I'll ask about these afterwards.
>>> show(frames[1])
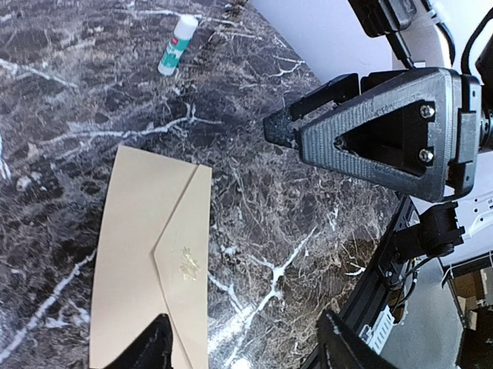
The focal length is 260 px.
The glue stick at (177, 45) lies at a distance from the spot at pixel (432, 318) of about 74.1 centimetres.
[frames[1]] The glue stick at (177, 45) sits 29.3 centimetres from the camera.
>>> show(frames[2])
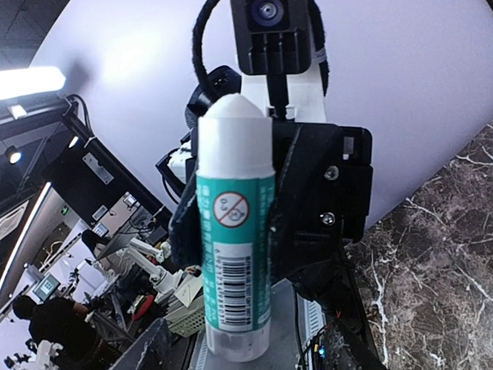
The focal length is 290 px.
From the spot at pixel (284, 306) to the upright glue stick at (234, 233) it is 64.9 centimetres.
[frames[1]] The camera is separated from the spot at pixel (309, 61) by 64.8 centimetres.
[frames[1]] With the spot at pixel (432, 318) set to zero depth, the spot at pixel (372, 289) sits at -7.6 centimetres.
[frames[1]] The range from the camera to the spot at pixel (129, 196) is 24.2 centimetres.
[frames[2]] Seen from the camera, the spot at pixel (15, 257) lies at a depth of 357.2 centimetres.
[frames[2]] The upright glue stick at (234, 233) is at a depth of 7.9 centimetres.
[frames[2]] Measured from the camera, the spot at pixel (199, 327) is 85.1 centimetres away.
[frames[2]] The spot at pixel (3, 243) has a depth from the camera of 347.9 centimetres.
